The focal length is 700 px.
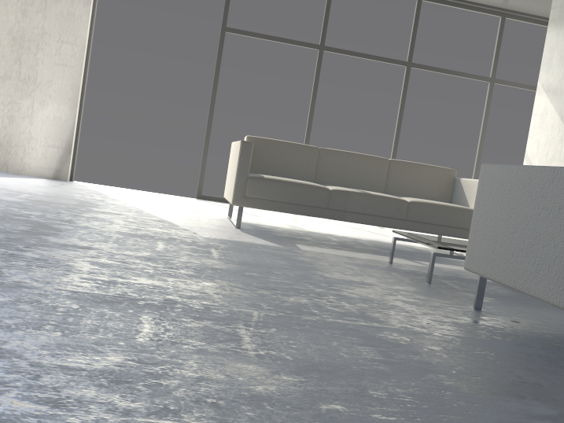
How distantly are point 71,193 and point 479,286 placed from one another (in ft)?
11.8

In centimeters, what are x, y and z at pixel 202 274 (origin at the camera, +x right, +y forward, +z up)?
(-31, 269, -24)

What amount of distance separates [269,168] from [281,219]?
93 centimetres

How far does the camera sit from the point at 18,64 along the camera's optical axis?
6668 millimetres

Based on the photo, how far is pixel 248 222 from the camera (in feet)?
17.4

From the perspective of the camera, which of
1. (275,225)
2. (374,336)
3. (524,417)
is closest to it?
(524,417)

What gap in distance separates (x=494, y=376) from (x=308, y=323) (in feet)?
1.85

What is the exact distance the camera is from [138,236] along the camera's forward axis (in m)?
3.52

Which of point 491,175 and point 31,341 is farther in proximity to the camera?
point 491,175

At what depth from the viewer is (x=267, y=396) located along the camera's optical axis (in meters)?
1.37

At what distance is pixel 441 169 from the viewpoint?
5.51m

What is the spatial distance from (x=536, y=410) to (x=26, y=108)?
614 centimetres

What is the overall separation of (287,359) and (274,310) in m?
0.56

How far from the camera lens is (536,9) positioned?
7260 millimetres

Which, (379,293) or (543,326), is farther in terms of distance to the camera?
(379,293)

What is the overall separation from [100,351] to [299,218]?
17.2 feet

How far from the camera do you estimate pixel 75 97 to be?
677cm

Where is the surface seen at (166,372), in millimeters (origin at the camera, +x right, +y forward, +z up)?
(-236, 1431, -330)

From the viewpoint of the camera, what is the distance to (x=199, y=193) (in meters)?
7.18

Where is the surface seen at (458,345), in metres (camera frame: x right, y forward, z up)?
(0.54, 2.10, -0.41)

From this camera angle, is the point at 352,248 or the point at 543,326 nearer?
the point at 543,326

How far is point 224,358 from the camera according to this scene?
1.59 m

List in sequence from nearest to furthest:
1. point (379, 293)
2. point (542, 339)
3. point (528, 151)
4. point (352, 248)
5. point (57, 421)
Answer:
point (57, 421) < point (542, 339) < point (379, 293) < point (352, 248) < point (528, 151)
